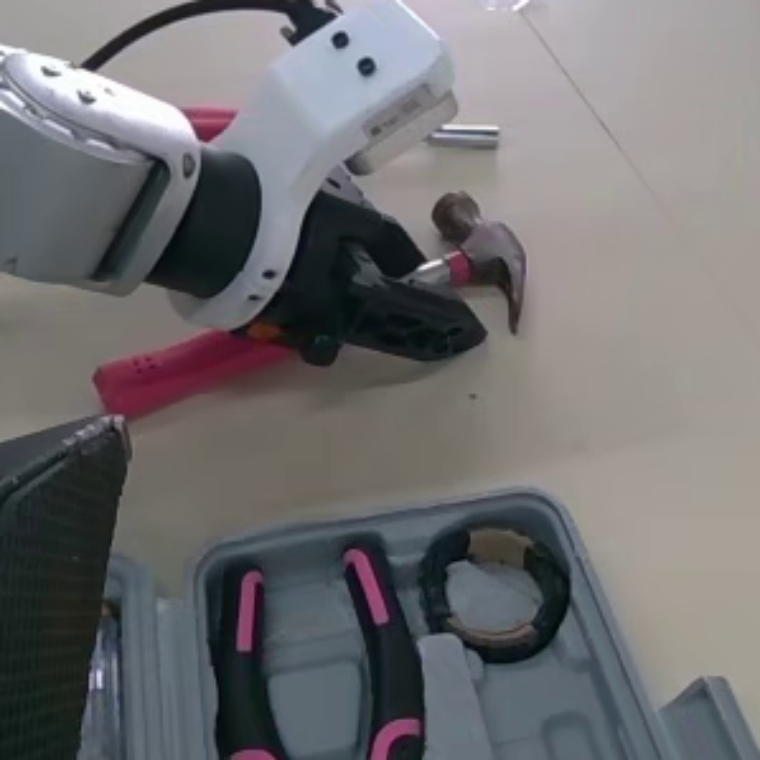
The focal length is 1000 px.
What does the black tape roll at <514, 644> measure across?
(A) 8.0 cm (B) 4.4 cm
B
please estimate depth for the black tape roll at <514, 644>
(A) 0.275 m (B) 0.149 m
A
